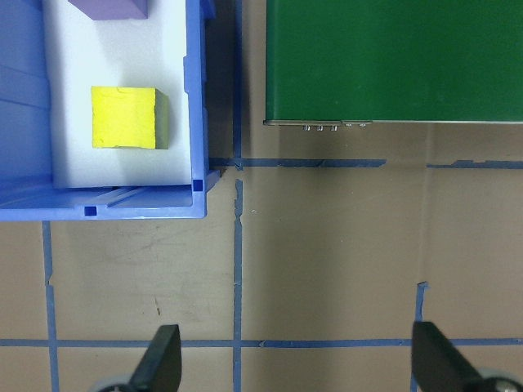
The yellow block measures 7.4 cm across.
